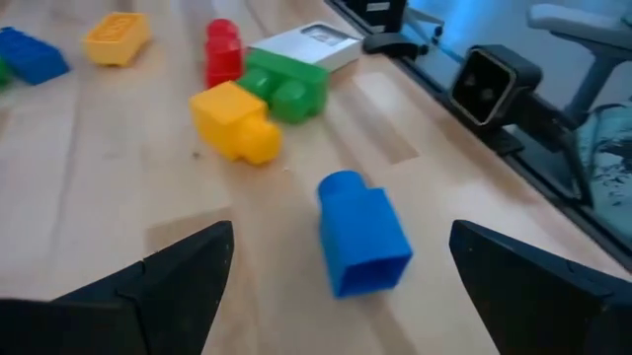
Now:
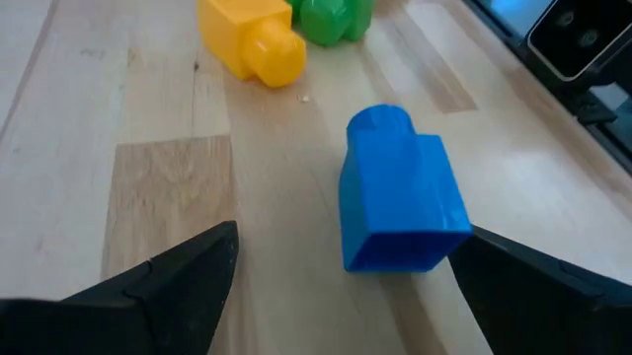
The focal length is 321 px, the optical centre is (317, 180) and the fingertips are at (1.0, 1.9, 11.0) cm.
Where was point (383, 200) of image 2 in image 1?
[350, 242]
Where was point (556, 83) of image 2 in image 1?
[475, 126]
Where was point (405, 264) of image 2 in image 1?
[373, 286]
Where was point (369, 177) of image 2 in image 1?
[339, 228]
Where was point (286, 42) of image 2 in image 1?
[266, 132]
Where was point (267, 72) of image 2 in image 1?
[252, 155]
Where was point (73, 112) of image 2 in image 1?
[107, 207]
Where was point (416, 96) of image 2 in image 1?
[369, 153]
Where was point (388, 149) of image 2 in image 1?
[349, 205]
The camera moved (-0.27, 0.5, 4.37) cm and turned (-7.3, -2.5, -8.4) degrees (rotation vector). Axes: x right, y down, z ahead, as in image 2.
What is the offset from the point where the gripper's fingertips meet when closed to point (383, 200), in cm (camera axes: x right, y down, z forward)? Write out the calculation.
Same point in image 1: (350, 242)
Lens distortion: small
Corrected for the turn = (350, 242) rotated by (7.3, 2.5, 8.4) degrees = (357, 206)
Shift in x = 357 - 383 = -26 px
Pixels from centre = 357 - 317 = 40 px
Depth = (focal length · move right - pixels from centre · move ahead) / shift = (321 · (-0.27) - 40 · 4.37) / (-26) = (-86.67 - 174.8) / (-26) = -261.47 / (-26) = 10.1 cm
Right of the camera = (x - centre x) · depth / focal length = (383 - 317) · 10.1 / 321 = 2.1 cm
Down from the camera = (y - centre y) · depth / focal length = (200 - 180) · 10.1 / 321 = 0.6 cm
From the fingertips = (right, down, depth) - fingertips = (2.1, 0.6, 10.1) - (1.0, 1.9, 11.0) = (1.1, -1.3, -0.9) cm
Between the fingers? maybe
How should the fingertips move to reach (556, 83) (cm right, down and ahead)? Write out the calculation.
Same point in image 1: (475, 126)
Lens distortion: small
Corrected for the turn = (475, 126) rotated by (7.3, 2.5, 8.4) degrees = (507, 107)
Shift in x = 507 - 556 = -49 px
Pixels from centre = 507 - 317 = 190 px
Depth = (focal length · move right - pixels from centre · move ahead) / shift = (321 · (-0.27) - 190 · 4.37) / (-49) = (-86.67 - 830.3) / (-49) = -916.97 / (-49) = 18.7 cm
Right of the camera ≈ 14.1 cm
Down from the camera ≈ -5.8 cm
From the fingertips = (right, down, depth) - fingertips = (14.1, -5.8, 18.7) - (1.0, 1.9, 11.0) = (13.1, -7.7, 7.7) cm
Between the fingers? no
